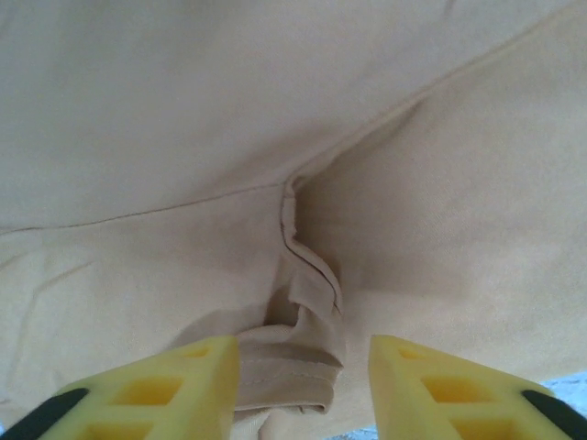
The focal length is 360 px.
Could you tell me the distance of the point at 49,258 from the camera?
0.143 metres

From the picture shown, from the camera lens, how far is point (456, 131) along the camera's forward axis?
0.092 meters

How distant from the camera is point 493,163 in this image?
3.66 inches

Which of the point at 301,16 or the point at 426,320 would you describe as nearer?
the point at 301,16

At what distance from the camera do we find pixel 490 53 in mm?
85

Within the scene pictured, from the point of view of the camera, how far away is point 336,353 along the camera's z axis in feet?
0.362

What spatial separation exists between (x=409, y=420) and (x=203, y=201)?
8.5 cm

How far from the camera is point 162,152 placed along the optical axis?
0.114m

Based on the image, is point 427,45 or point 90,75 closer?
point 427,45

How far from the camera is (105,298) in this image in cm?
14.3

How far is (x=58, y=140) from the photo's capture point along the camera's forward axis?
4.79 inches

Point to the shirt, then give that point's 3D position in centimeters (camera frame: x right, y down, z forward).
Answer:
[183,137], at (-3.5, -2.5, 11.1)

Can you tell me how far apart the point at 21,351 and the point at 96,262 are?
7.8 centimetres

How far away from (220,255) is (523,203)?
0.092 m

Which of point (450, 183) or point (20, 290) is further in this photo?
point (20, 290)

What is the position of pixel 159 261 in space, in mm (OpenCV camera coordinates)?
(-50, 15, 130)

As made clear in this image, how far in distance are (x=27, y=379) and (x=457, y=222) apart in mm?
209

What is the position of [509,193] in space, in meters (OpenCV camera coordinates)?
(0.056, -0.007, 0.095)
